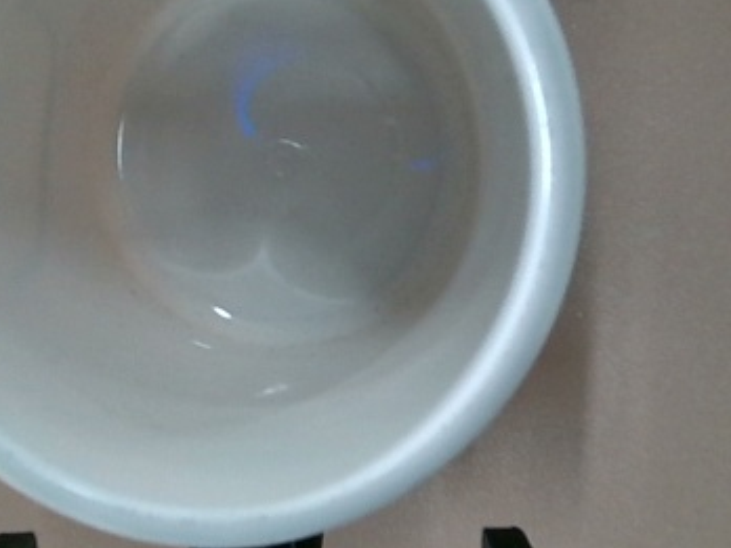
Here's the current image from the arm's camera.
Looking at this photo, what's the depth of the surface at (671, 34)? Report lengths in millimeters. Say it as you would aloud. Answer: one hundred seventy-five millimetres
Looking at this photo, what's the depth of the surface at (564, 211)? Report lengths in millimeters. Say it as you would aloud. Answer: ninety-nine millimetres
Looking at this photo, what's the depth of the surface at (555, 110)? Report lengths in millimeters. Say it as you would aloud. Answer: ninety-seven millimetres
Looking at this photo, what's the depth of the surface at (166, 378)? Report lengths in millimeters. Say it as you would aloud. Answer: one hundred forty-one millimetres
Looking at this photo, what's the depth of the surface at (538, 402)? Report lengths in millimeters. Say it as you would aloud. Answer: one hundred eighty-nine millimetres
